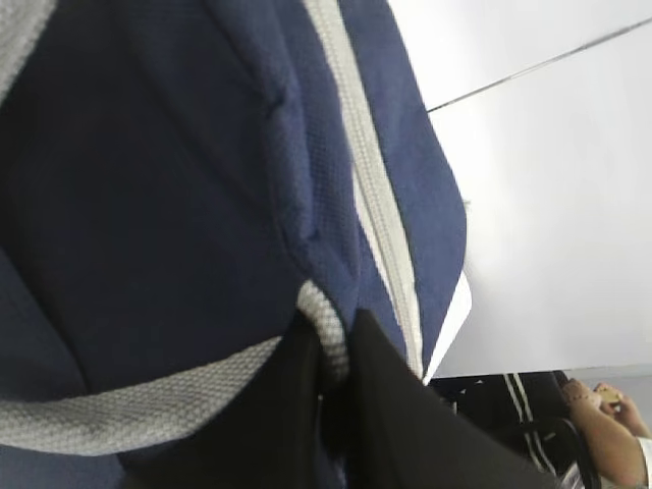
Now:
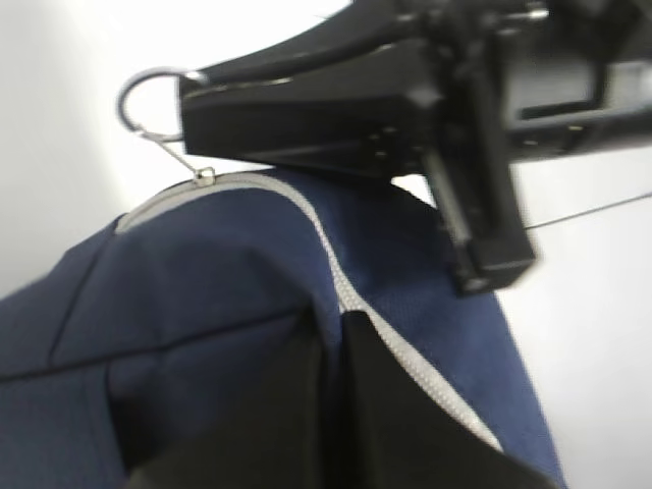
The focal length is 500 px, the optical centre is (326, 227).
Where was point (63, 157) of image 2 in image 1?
out of view
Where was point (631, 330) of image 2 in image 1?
[560, 192]
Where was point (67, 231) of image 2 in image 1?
out of view
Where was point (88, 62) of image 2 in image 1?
out of view
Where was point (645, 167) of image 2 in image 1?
[578, 18]
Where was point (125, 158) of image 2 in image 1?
out of view
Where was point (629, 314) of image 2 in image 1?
[559, 175]
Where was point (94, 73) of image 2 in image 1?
out of view
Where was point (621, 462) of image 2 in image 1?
[550, 324]
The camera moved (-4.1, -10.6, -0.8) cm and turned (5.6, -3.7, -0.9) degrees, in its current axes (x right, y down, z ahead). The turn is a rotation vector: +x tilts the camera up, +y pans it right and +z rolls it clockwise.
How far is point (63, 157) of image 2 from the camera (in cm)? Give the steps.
Same point in image 1: out of view, so can't triangulate
Estimated depth ≈ 33.3 cm
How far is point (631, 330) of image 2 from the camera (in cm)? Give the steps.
Same point in image 1: (560, 192)
Lens distortion: small
Corrected for the turn = (560, 192) rotated by (-5.6, 3.7, 0.9) degrees = (600, 245)
Disparity in y = 245 - 330 = -85 px
Pixels from centre = 245 - 227 = 18 px
Depth = (focal length × move down - pixels from centre × move ahead) / disparity = (500 × (-10.6) - 18 × (-0.8)) / (-85) = (-5300 - (-14.4)) / (-85) = -5285.6 / (-85) = 62.2 cm
